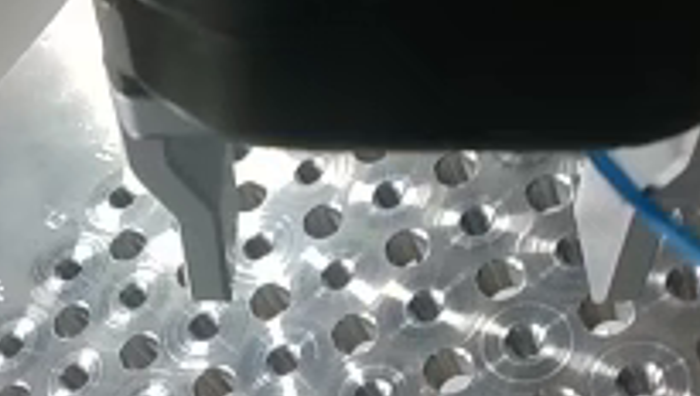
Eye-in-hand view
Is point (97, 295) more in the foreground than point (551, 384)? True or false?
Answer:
False
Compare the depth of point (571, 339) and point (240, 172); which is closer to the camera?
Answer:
Point (571, 339)
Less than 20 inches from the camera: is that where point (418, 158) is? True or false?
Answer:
True
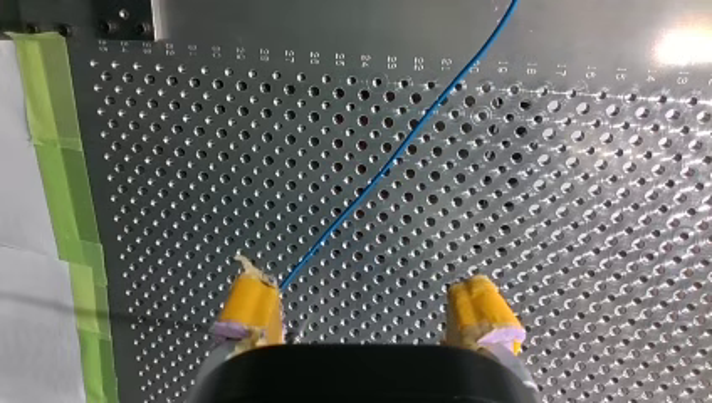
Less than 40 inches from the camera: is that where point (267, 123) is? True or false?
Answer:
True
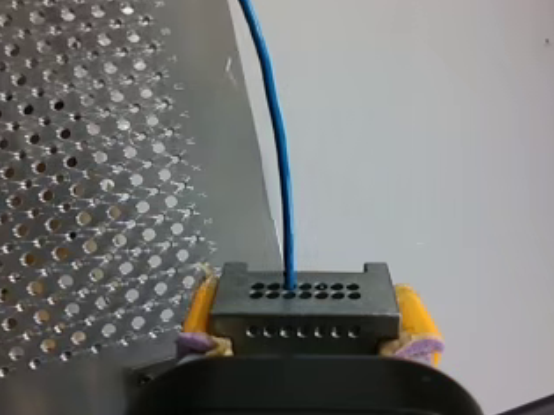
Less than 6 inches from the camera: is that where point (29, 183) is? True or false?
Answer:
False
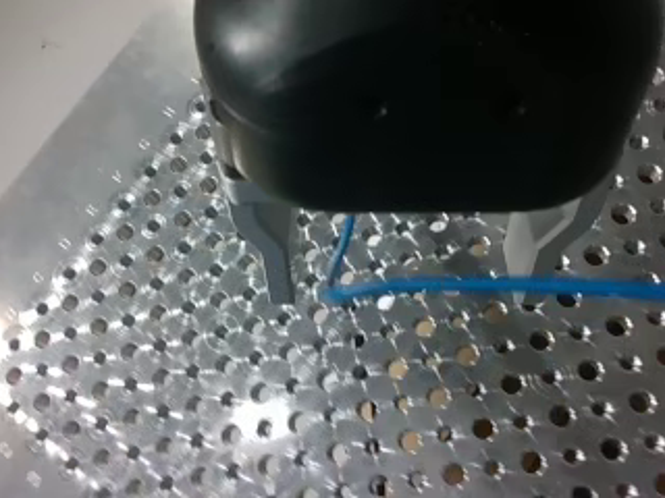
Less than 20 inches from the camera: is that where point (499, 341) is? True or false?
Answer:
True
